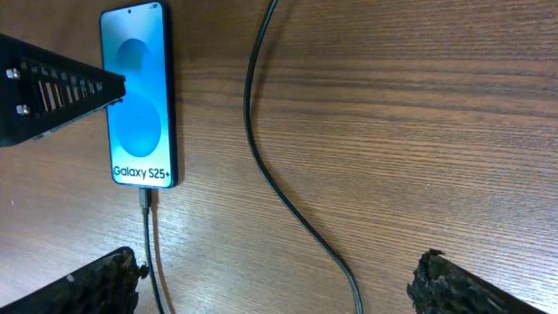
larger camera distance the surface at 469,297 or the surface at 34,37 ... The surface at 34,37.
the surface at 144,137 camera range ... 0.27 metres.
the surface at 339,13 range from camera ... 0.19 metres.
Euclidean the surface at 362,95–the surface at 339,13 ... 0.06 metres.
